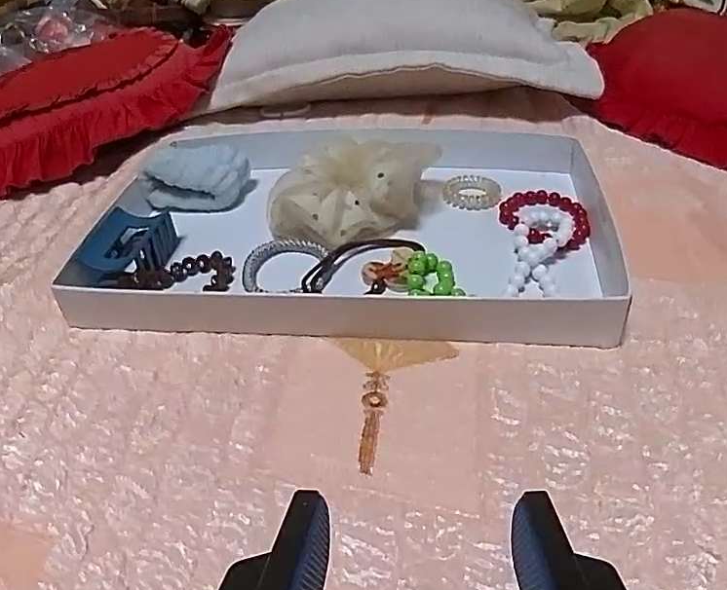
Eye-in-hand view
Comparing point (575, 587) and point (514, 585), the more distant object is point (514, 585).
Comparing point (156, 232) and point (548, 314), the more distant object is point (156, 232).
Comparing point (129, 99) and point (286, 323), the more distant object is point (129, 99).
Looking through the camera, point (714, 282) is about 331 millimetres away.
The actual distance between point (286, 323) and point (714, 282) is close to 261 millimetres.
